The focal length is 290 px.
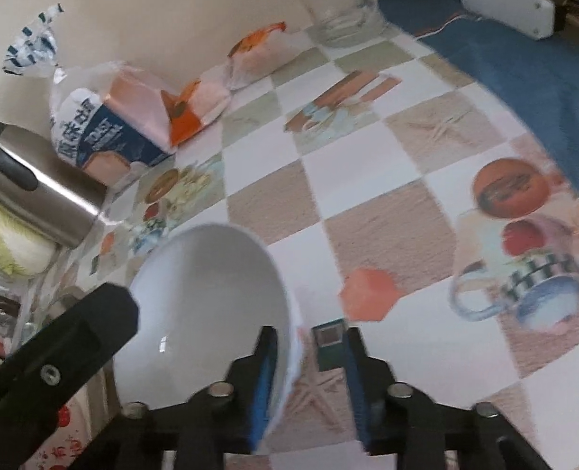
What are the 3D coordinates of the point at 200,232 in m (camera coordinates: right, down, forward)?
(-0.045, -0.002, 0.143)

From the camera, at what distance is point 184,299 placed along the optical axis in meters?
0.157

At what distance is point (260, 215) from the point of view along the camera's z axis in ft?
0.664

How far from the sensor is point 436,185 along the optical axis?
5.96 inches

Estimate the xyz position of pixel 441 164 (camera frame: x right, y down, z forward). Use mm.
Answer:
(90, -44, 155)

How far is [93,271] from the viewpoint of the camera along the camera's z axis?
11.78 inches

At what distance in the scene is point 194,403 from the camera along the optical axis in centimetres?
6.9

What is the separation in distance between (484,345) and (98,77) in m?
0.393

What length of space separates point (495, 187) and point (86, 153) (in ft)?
1.294

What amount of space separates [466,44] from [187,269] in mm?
300

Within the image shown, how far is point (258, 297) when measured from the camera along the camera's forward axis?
13.7 cm

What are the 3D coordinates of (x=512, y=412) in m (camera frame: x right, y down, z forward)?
(0.098, 0.077, 0.082)

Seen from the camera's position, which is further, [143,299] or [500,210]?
[143,299]

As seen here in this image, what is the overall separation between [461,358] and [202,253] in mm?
138

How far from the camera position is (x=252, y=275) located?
0.454ft

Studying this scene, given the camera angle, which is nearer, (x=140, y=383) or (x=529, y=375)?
(x=529, y=375)

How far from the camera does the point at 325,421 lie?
122 mm

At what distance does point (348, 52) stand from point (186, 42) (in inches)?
9.33

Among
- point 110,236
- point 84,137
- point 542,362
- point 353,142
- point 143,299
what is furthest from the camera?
point 110,236

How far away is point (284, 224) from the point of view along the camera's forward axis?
0.618 ft

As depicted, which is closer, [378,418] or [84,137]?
[378,418]

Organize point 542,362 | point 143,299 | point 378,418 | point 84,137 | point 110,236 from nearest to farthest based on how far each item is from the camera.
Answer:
point 378,418
point 542,362
point 143,299
point 84,137
point 110,236

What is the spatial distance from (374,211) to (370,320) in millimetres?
63
